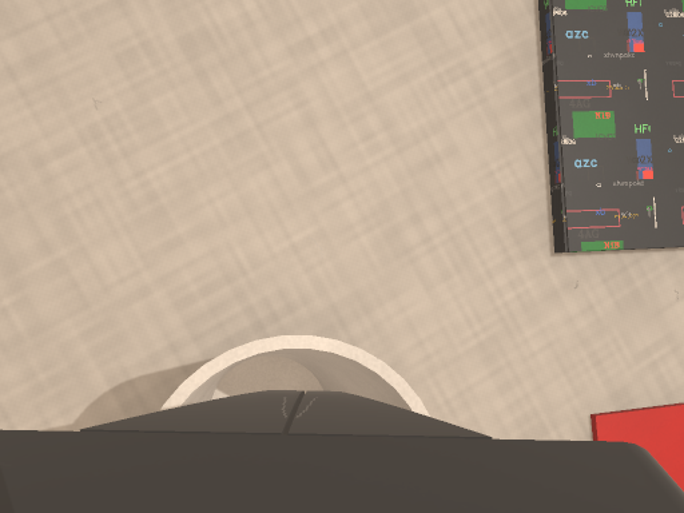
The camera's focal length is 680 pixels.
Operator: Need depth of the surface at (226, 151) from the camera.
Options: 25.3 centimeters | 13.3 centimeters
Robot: 25.3 centimeters
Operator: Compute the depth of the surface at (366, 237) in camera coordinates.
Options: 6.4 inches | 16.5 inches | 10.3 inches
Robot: 10.3 inches
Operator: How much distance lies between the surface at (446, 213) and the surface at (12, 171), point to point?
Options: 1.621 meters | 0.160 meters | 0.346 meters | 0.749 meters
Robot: 0.160 meters
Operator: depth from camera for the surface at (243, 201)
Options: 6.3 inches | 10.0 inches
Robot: 10.0 inches
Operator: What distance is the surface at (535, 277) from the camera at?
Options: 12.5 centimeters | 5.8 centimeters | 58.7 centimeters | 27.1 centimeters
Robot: 27.1 centimeters
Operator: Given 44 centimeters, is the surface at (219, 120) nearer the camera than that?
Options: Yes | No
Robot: Yes
